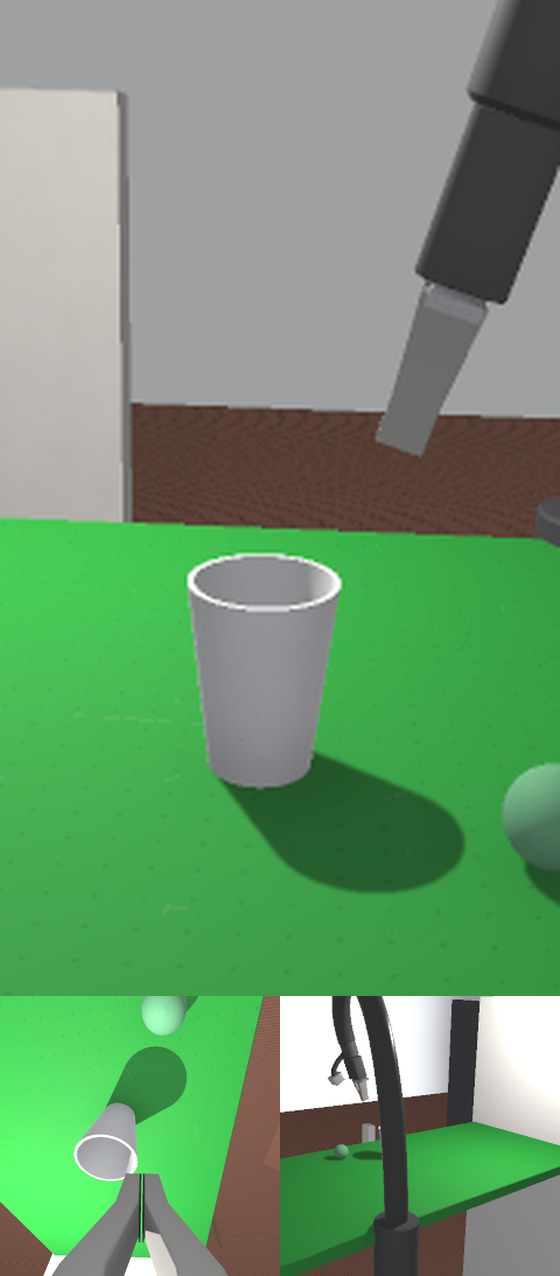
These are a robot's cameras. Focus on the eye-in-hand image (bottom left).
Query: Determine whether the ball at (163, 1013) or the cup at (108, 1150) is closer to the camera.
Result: The ball
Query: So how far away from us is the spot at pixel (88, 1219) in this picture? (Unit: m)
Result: 0.458 m
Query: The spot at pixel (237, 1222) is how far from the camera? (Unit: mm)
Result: 2028 mm
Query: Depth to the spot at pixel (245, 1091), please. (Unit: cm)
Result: 110.5 cm
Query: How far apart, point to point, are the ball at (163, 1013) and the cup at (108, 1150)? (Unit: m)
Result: 0.170 m
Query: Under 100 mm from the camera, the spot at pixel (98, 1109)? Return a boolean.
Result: False
